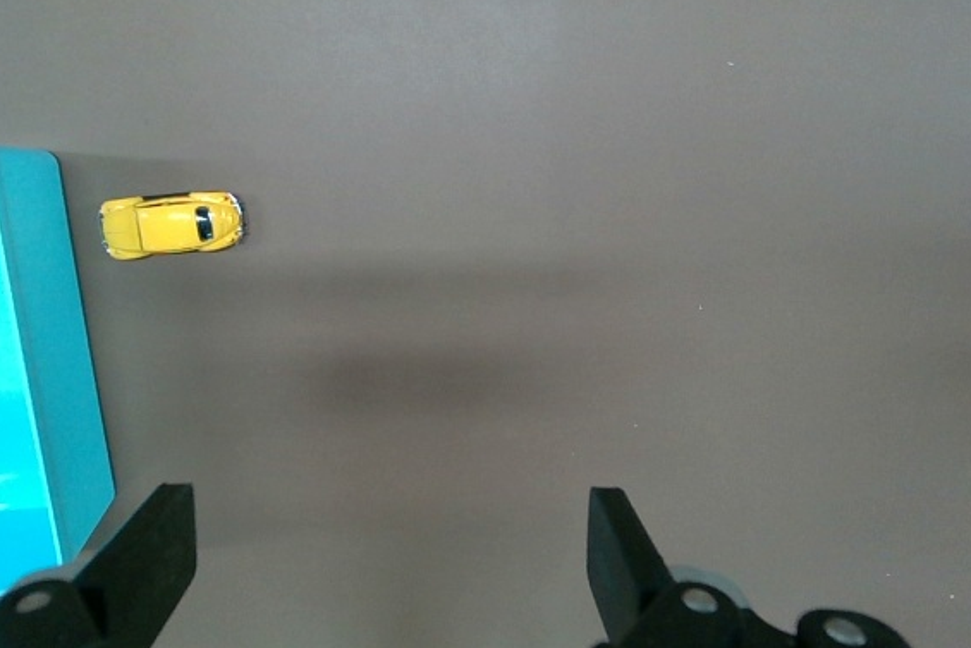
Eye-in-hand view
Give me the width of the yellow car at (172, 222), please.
Edge to edge, the yellow car at (172, 222) spans 4.4 centimeters.
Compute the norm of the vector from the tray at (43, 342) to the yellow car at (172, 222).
The distance of the tray at (43, 342) from the yellow car at (172, 222) is about 12.1 centimeters.
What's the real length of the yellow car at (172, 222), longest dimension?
In the real world, the longest dimension of the yellow car at (172, 222) is about 10.7 centimeters.
